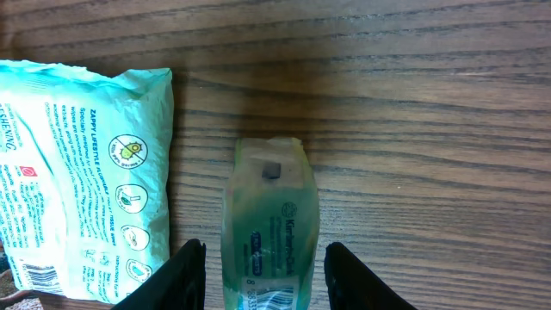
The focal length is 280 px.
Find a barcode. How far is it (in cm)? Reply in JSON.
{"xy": [43, 280], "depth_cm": 12.8}
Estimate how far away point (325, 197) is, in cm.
12.7
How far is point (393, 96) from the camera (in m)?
0.109
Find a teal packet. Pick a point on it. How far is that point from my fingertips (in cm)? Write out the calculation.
Where the fingertips would meet: pixel (272, 256), depth ~ 9.5 cm
Teal packet: pixel (270, 212), depth ~ 7.3 cm
Forward = object depth - fingertip depth = 7.3 - 9.5 = -2.2 cm
Right of the fingertips ~ 0.0 cm
Down from the fingertips ~ -2.0 cm
Straight-line distance = sqrt(forward**2 + right**2 + down**2) = sqrt((-2.2)**2 + 0.0**2 + (-2.0)**2) = 3.0 cm
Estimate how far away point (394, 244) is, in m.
0.131
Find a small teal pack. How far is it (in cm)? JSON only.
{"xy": [87, 120], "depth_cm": 9.4}
